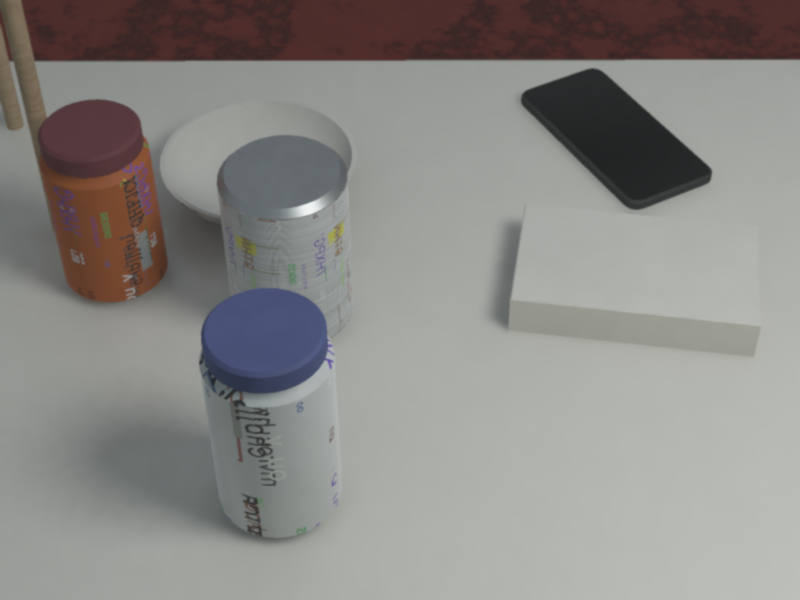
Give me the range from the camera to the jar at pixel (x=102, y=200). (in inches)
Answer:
around 32.9 inches
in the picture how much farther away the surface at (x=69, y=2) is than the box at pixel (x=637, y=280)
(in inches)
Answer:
around 61.0 inches
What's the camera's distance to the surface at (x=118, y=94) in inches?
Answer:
around 41.5 inches
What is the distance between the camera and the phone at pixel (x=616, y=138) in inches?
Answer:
around 39.3 inches
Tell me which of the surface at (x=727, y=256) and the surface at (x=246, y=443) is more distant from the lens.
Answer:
the surface at (x=727, y=256)
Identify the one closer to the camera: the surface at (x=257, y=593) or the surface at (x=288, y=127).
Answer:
the surface at (x=257, y=593)
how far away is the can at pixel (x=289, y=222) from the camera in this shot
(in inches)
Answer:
around 31.3 inches
